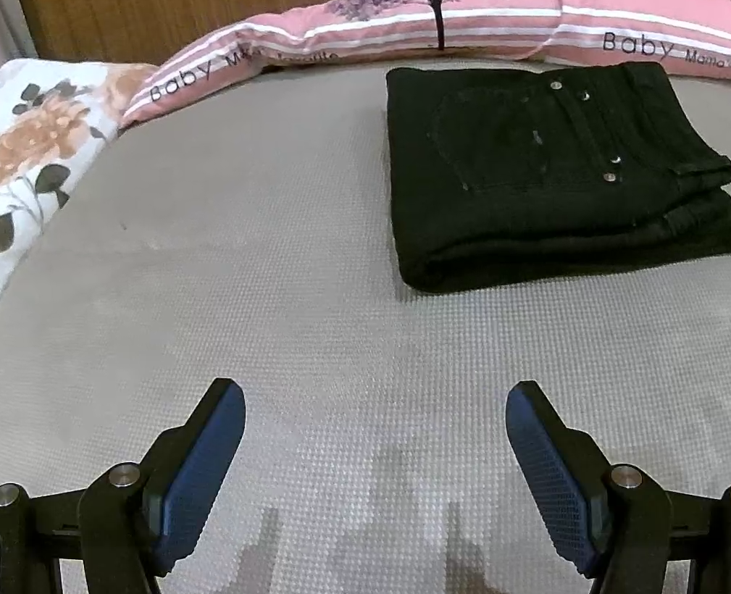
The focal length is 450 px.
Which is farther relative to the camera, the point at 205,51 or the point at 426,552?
the point at 205,51

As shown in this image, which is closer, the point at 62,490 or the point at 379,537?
the point at 379,537

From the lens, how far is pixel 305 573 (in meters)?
0.17

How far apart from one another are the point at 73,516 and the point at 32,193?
1.519 ft

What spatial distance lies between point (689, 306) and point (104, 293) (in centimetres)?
41.3

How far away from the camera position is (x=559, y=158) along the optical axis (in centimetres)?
28.2

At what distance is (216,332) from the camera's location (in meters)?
0.27

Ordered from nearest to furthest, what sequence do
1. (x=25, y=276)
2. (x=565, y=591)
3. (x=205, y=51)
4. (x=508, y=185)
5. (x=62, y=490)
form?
(x=565, y=591) → (x=62, y=490) → (x=508, y=185) → (x=25, y=276) → (x=205, y=51)

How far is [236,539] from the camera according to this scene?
7.40 inches

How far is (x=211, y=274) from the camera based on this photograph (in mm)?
302

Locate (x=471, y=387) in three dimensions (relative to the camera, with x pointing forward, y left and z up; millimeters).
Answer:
(222, -54, -47)

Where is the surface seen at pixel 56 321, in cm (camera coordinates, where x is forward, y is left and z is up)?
(29.8, 24.9, -2.4)

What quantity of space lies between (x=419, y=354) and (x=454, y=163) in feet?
0.45

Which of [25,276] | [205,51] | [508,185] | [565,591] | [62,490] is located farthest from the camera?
[205,51]

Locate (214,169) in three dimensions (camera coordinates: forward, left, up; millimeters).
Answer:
(388, 141, 117)

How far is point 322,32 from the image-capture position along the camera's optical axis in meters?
0.44

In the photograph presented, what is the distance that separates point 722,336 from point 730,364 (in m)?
0.02

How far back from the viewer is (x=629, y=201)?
24.0 centimetres

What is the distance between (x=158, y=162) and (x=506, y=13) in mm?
410

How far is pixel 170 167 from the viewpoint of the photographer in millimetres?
409

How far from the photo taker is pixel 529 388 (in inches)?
4.30

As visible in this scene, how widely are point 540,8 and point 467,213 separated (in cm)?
32.1
